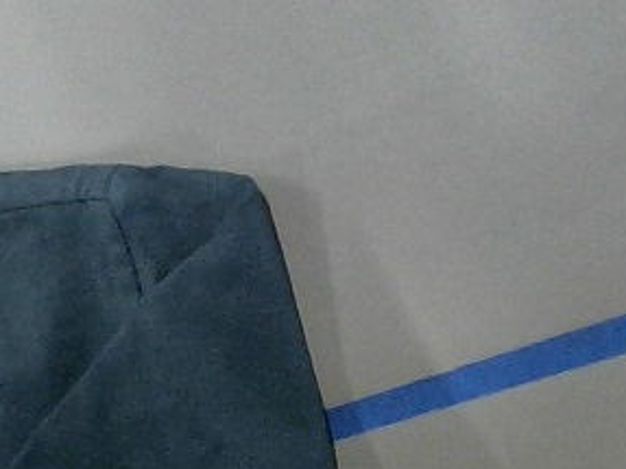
what depth is pixel (391, 361) at
Use cm. Use a full sentence. Answer: The depth at pixel (391, 361) is 28.8 cm.
If I'm looking through this camera, how far away is pixel (376, 131) (cm)? Use a full sentence. Answer: Pixel (376, 131) lies at roughly 28.2 cm from the camera.
Which sits closer to the camera, pixel (435, 75) or pixel (64, 243), in this frame? Use a full sentence. Answer: Comparing pixel (435, 75) with pixel (64, 243), the nearer to the camera is pixel (435, 75).
How far is pixel (437, 179) from me, looking through this camera (cm)? Use a full sentence. Answer: The picture puts pixel (437, 179) at a depth of 27.8 cm.
Pixel (289, 31) — depth (cm)? Use a full sentence. Answer: Looking through the camera, pixel (289, 31) is about 28.7 cm away.
